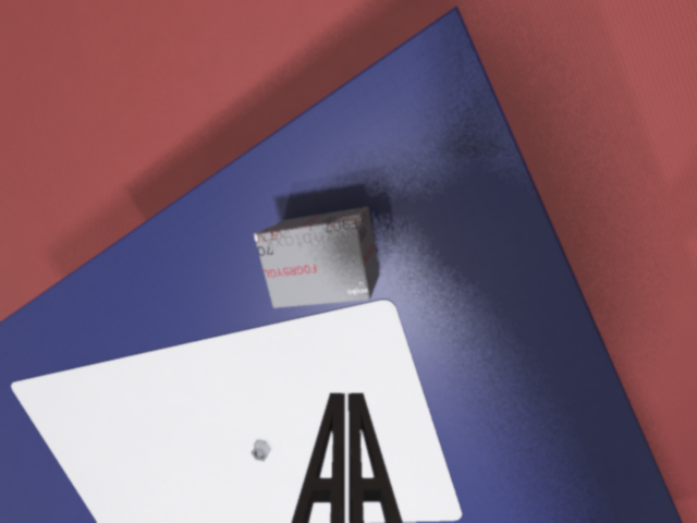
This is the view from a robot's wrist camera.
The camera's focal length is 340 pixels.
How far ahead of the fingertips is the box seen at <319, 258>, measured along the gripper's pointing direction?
About 10.0 cm

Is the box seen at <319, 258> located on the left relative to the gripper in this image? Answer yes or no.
Yes

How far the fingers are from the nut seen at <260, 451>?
About 26.7 cm

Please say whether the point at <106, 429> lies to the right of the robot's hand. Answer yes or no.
No

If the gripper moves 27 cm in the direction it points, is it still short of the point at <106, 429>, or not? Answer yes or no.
No

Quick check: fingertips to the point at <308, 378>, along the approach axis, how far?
About 10.1 cm

